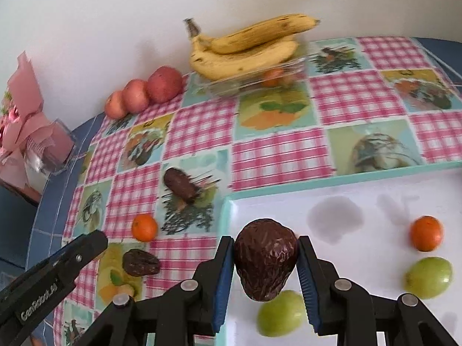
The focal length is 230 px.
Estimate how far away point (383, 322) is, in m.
0.062
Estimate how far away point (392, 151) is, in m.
0.240
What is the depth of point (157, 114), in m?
0.416
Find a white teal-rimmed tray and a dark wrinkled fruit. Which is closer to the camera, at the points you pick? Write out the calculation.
White teal-rimmed tray: pixel (357, 218), depth ~ 22.0 cm
Dark wrinkled fruit: pixel (264, 251), depth ~ 10.1 cm
Compare the depths: 10.1 < 22.0
Closer to the camera: dark wrinkled fruit
